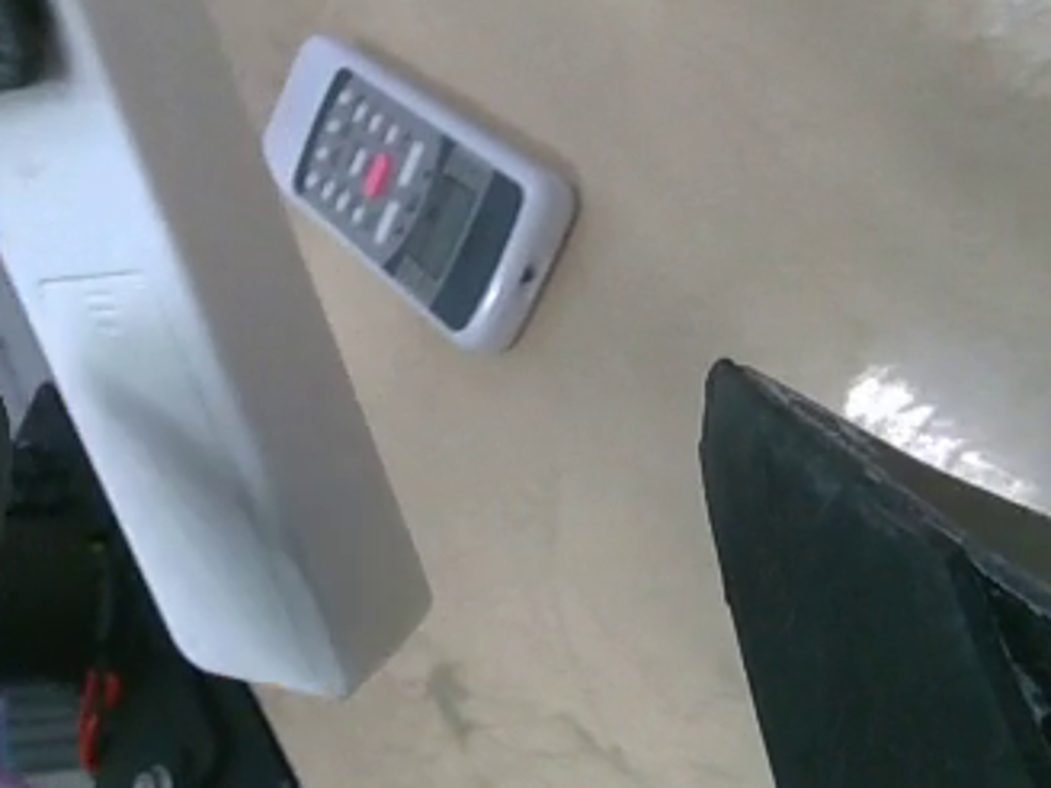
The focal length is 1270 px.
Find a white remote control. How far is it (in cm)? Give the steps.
Position in the image: (453, 213)
Opposite edges: (366, 262), (461, 113)
Span in the image = sqrt((461 - 366)^2 + (262 - 113)^2) = 177 px
Physical span ≈ 5.3 cm
Distance = focal length * physical span / span in the image = 1270 * 5.3 / 177 = 38.0 cm
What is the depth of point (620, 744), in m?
0.304
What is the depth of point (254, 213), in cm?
14.9
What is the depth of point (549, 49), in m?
0.358
